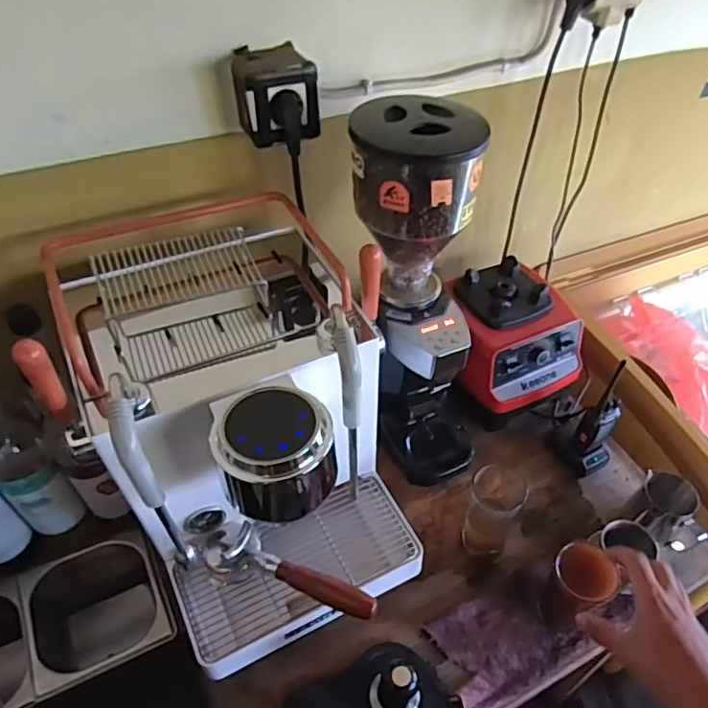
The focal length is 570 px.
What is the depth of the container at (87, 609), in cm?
75.7
